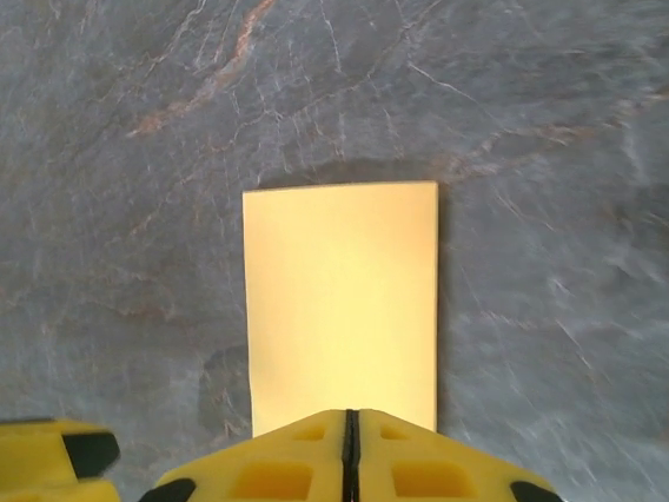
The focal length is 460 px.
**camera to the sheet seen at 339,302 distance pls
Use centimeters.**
18.3 centimetres or so.

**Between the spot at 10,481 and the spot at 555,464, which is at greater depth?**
It's the spot at 10,481.

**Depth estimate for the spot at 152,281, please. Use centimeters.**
The depth is 25.5 centimetres.

